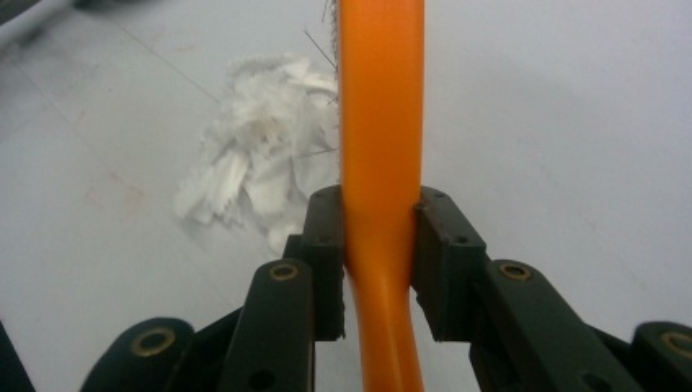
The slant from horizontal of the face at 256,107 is 1 degree.
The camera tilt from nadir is 27 degrees.
